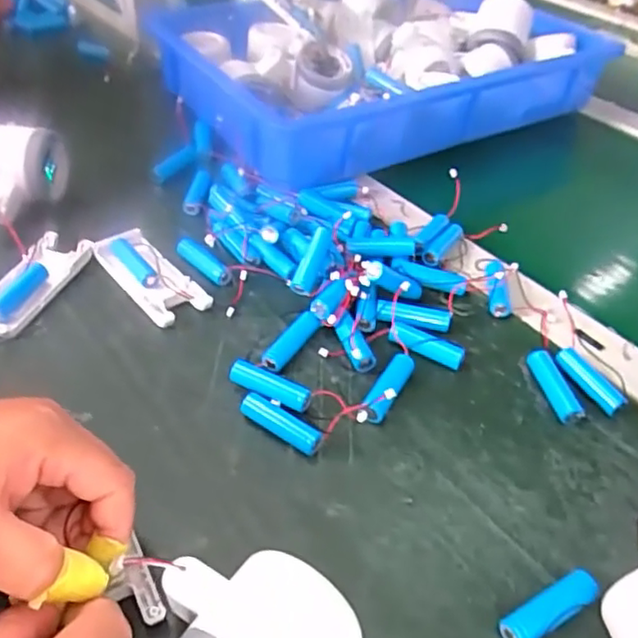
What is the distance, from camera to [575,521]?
0.332 m

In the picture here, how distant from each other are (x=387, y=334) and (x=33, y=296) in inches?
9.51

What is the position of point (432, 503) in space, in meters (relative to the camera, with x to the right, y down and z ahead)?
(0.061, 0.099, 0.335)

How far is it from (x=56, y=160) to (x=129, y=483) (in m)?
0.343

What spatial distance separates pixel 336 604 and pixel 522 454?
0.539 feet

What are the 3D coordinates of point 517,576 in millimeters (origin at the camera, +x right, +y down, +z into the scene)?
(98, 127, 309)

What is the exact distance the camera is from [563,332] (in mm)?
437

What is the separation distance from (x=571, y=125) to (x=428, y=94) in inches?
8.75

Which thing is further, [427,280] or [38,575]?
[427,280]

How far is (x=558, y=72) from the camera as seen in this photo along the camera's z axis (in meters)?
0.611

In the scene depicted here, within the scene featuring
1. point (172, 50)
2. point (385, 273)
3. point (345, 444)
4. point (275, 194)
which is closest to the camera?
point (345, 444)

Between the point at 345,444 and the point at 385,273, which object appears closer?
the point at 345,444

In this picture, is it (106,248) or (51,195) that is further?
(51,195)

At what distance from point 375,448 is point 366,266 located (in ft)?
0.419

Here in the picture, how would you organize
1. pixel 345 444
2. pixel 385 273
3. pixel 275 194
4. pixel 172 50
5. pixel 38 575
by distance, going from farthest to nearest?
pixel 172 50 → pixel 275 194 → pixel 385 273 → pixel 345 444 → pixel 38 575

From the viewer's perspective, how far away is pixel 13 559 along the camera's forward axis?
8.92 inches

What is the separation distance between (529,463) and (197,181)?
1.152 ft

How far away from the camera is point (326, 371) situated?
40.1 cm

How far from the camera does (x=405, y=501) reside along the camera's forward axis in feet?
1.098

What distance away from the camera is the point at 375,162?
0.550m

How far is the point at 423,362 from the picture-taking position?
406 millimetres

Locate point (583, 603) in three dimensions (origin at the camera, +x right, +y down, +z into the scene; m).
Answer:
(0.121, 0.130, 0.287)

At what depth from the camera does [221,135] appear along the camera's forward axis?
0.599 meters
